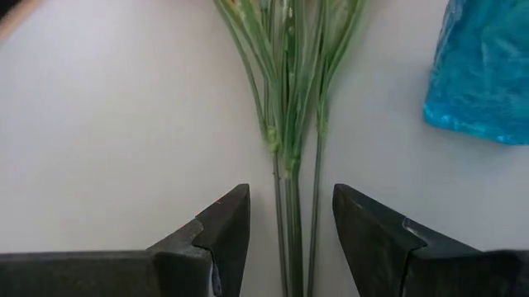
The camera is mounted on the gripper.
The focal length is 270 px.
Getting the TCP in line with the stem seen at x=315, y=225 takes 0.01 metres right and 0.01 metres down.
In the gripper's frame, the blue vase sits relative to its pointing line, up or down, at 0.04 metres up.
In the left-right direction, the blue vase is displaced from the claw by 0.06 metres right.
